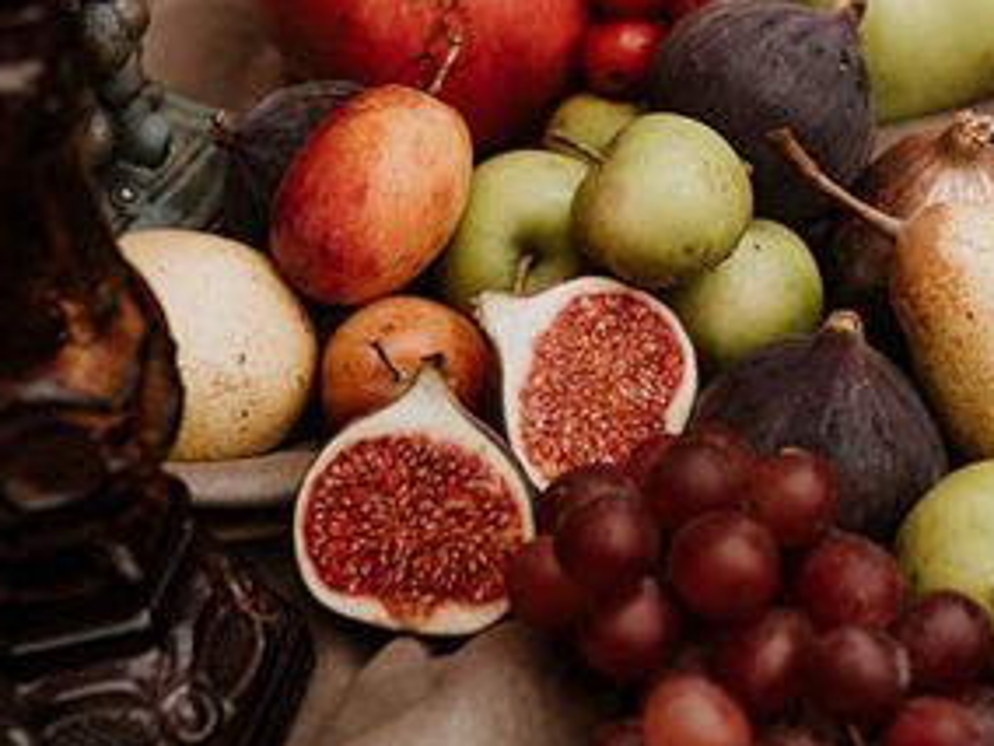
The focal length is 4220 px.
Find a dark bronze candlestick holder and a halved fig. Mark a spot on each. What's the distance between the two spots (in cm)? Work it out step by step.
Dark bronze candlestick holder: at (22, 341), depth: about 76.4 cm
Halved fig: at (411, 516), depth: about 87.0 cm
Gap in the image plane: about 6.9 cm
Depth gap = 87.0 - 76.4 = 10.6 cm
Total distance = sqrt(gap in the image plane^2 + depth gap^2) = sqrt(6.9^2 + 10.6^2) = 12.6 cm
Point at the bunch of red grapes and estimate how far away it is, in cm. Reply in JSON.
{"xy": [764, 730], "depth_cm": 80.0}
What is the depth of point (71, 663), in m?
0.807
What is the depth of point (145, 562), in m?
0.806
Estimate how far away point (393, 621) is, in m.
0.860
